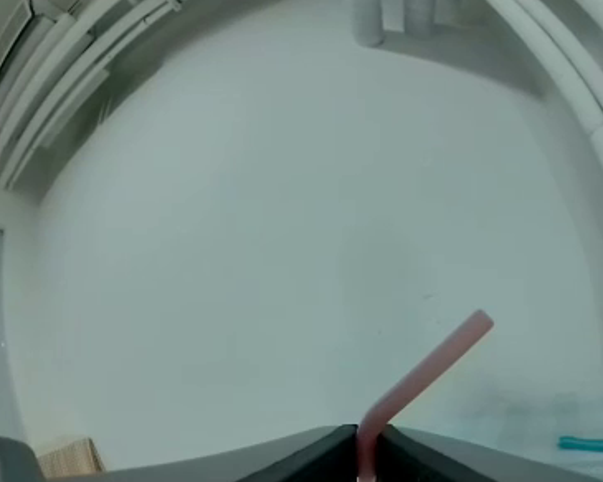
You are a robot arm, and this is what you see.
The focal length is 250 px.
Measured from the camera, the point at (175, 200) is 102.8 centimetres away.
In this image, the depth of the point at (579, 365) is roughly 35.7 centimetres.
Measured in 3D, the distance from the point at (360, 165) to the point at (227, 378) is 81.1 centimetres.
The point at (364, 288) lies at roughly 67.2 centimetres from the camera.
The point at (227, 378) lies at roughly 76.5 centimetres from the camera.
